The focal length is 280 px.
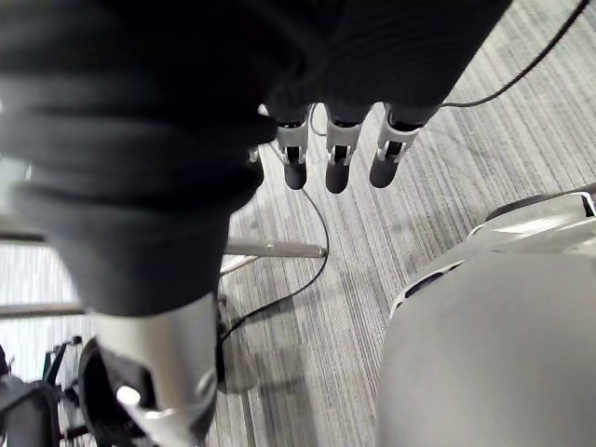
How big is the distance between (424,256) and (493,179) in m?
0.186

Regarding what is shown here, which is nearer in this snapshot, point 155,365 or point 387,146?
point 155,365

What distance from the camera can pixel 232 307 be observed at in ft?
2.765

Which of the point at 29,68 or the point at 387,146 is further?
the point at 387,146

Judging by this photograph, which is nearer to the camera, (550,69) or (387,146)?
(387,146)

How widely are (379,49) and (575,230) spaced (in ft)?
0.668

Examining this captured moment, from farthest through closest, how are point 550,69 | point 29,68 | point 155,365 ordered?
point 550,69, point 155,365, point 29,68

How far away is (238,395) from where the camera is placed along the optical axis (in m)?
0.812

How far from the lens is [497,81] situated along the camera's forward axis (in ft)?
1.697

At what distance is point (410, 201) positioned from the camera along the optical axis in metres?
0.591

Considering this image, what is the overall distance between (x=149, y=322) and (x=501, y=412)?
5.91 inches

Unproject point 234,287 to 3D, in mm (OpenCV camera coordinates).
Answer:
(-172, 160, 846)

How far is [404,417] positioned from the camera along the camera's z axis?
15.4 centimetres

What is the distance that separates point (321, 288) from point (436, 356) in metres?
0.531

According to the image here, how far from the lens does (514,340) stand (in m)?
0.141

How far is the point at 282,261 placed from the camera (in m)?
0.756

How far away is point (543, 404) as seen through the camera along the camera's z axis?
0.387 feet

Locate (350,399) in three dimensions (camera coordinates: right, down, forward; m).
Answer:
(0.134, 0.370, 0.630)

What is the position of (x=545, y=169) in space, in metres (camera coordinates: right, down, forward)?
(0.436, -0.112, 0.477)

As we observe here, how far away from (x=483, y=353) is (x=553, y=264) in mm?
77

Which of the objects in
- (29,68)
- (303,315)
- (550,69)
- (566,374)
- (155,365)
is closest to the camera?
(29,68)

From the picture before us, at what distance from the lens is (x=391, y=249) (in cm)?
60.5

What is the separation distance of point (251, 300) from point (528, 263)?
701mm
